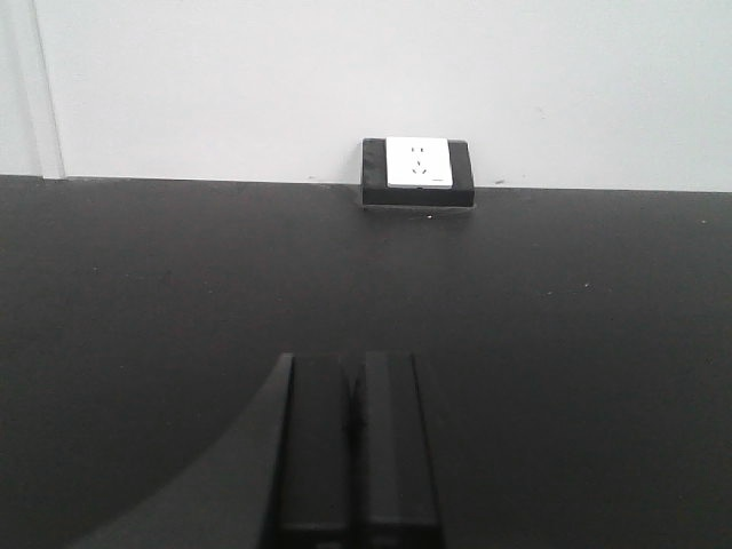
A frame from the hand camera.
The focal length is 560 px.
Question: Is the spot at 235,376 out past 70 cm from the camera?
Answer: no

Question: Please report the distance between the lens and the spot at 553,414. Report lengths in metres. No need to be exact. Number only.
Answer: 0.37

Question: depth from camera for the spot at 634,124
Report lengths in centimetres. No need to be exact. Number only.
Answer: 79

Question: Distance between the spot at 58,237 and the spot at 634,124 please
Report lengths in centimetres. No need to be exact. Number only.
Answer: 75

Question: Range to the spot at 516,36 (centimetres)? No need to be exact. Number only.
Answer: 74

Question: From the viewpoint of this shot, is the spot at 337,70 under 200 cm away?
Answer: yes

